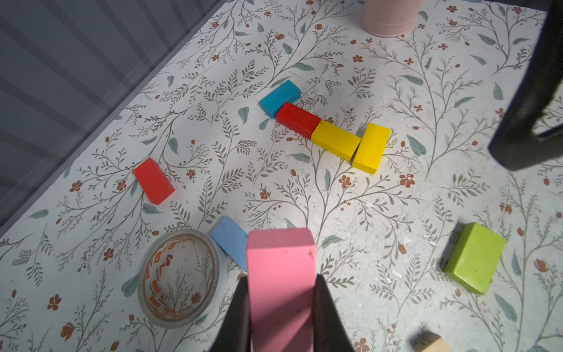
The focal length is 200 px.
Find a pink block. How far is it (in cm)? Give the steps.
Position in the image: (280, 251)
Endpoints: (249, 290), (313, 290)
Size in the image = 313 - 249 = 64 px
Real size ≈ 2.7 cm
Distance from the camera = focal length · real size / size in the image = 200 · 2.7 / 64 = 8.4 cm
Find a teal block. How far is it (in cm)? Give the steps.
Position in the image: (286, 93)
Endpoints: (264, 111), (296, 86)
Size in the image = √((296 - 264)² + (111 - 86)²) = 41 px
Real size ≈ 6.3 cm
Distance from the camera = focal length · real size / size in the image = 200 · 6.3 / 41 = 30.7 cm
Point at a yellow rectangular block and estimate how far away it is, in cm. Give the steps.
Position in the image: (329, 137)
Endpoints: (315, 129), (355, 150)
Size in the image = √((355 - 315)² + (150 - 129)²) = 45 px
Real size ≈ 6.0 cm
Distance from the camera = focal length · real size / size in the image = 200 · 6.0 / 45 = 26.7 cm
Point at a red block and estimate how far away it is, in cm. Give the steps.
Position in the image: (155, 184)
Endpoints: (143, 188), (164, 174)
Size in the image = √((164 - 143)² + (188 - 174)²) = 25 px
Real size ≈ 3.3 cm
Distance from the camera = focal length · real size / size in the image = 200 · 3.3 / 25 = 26.4 cm
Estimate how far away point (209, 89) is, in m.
0.344
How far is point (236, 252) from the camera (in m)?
0.226
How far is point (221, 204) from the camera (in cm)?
26.4
